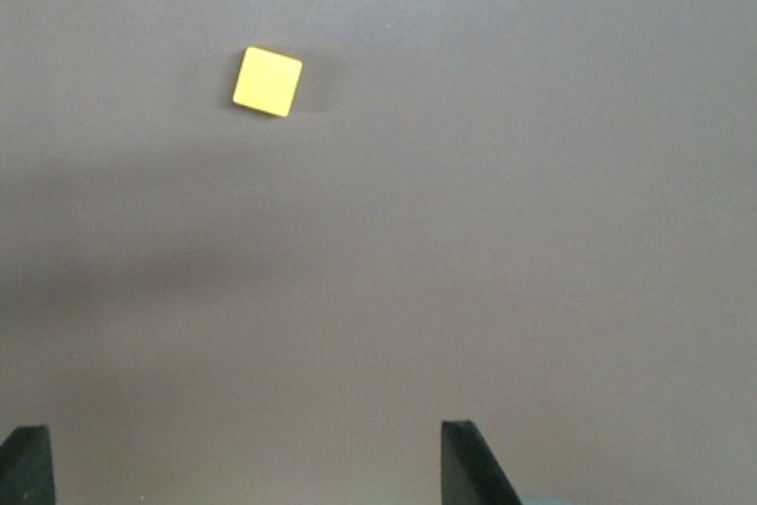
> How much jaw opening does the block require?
2.2 inches
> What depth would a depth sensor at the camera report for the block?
23.2 inches
